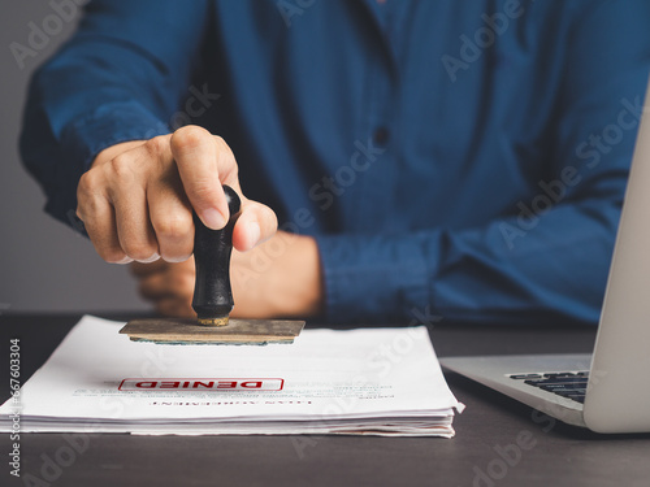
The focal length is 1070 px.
the laptop keyboard z distance from camera - 76.8 centimeters
